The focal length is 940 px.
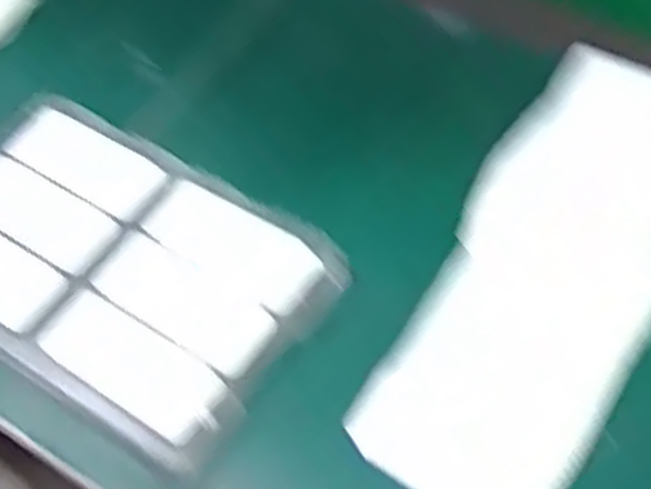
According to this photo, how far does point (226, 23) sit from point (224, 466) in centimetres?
28.8

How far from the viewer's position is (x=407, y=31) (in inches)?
22.90

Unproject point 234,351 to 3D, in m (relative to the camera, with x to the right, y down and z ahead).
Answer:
(-0.043, 0.050, 0.438)

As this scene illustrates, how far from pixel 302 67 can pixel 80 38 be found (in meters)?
0.141

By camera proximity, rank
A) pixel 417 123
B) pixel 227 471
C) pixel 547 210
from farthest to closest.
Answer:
pixel 417 123
pixel 547 210
pixel 227 471

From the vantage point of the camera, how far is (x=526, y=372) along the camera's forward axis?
1.435 ft

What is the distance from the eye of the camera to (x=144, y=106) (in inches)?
21.64

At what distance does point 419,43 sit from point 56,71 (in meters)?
0.223

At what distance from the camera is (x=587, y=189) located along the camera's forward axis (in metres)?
0.485

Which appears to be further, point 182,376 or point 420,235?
point 420,235

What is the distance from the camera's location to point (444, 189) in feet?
1.636

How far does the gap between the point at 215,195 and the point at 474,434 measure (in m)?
0.180

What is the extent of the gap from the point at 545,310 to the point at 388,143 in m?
0.134

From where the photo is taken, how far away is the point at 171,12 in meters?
0.590

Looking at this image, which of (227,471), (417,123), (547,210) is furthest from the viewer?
(417,123)

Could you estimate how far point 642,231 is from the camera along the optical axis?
18.78 inches

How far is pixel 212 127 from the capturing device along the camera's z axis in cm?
54.3

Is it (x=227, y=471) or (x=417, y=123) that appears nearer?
(x=227, y=471)

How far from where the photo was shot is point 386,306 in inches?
18.05

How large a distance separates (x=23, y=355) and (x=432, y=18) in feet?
1.062

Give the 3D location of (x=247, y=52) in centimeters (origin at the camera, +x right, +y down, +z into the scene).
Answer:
(-4.8, -11.9, 57.6)

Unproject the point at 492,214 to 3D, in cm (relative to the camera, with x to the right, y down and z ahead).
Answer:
(8.4, -1.5, 47.6)
